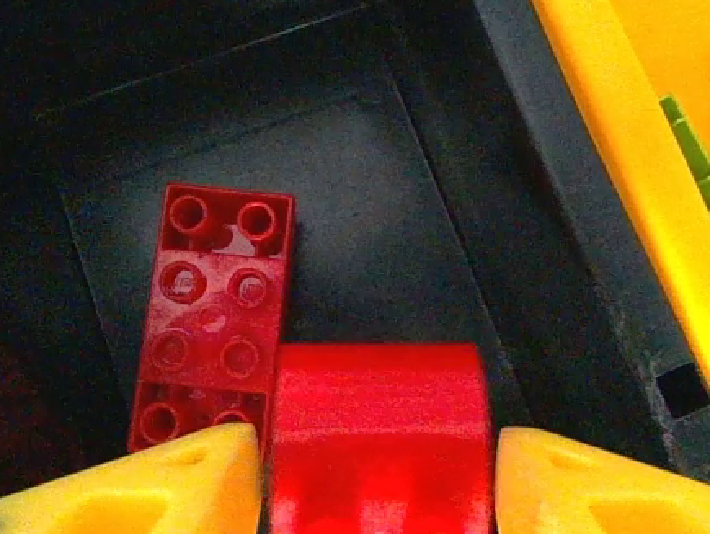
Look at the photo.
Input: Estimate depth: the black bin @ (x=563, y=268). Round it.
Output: 4 inches
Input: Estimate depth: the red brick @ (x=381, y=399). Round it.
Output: 3 inches
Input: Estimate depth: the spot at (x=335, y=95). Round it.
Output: 7 inches
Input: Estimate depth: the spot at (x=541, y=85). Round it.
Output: 4 inches
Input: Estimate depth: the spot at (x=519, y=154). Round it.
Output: 4 inches
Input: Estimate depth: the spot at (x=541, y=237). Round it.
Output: 5 inches
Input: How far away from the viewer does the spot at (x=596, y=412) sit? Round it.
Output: 5 inches
